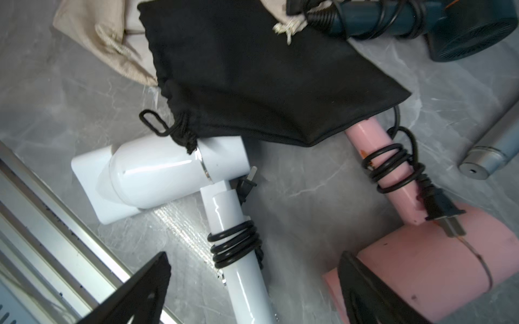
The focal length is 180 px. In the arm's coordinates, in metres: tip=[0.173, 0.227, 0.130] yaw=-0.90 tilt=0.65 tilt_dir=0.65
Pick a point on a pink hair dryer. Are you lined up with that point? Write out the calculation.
Pink hair dryer: pixel (433, 265)
Where the gripper would land if it went straight down: (253, 232)
Offset right in the image ≈ 0.150 m
Offset up in the image ≈ -0.021 m
Image right, in the arm's axes = (cos(yaw), sin(yaw)) = (cos(-0.90), sin(-0.90)) = (0.622, -0.783)
Image up, in the arm's axes = (-sin(yaw), cos(yaw)) = (0.783, 0.622)
Move = offset right × image right + offset up × image up = 0.150 × (0.622, -0.783) + (-0.021) × (0.783, 0.622) = (0.077, -0.131) m
Goal = tip + move = (0.173, 0.227) + (0.077, -0.131) = (0.250, 0.096) m
Distance to move = √(0.077² + (-0.131)²) = 0.152 m
Lined up (within 0.02 m)? 0.152 ≥ 0.02, so no
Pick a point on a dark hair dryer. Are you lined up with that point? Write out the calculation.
Dark hair dryer: pixel (462, 26)
Where the gripper would land if it went straight down: (253, 232)
Offset right in the image ≈ 0.233 m
Offset up in the image ≈ 0.206 m
Image right, in the arm's axes = (cos(yaw), sin(yaw)) = (cos(-0.90), sin(-0.90)) = (0.622, -0.783)
Image up, in the arm's axes = (-sin(yaw), cos(yaw)) = (0.783, 0.622)
Move = offset right × image right + offset up × image up = 0.233 × (0.622, -0.783) + 0.206 × (0.783, 0.622) = (0.306, -0.054) m
Goal = tip + move = (0.173, 0.227) + (0.306, -0.054) = (0.479, 0.173) m
Distance to move = √(0.306² + (-0.054)²) = 0.311 m
Lined up (within 0.02 m)? 0.311 ≥ 0.02, so no
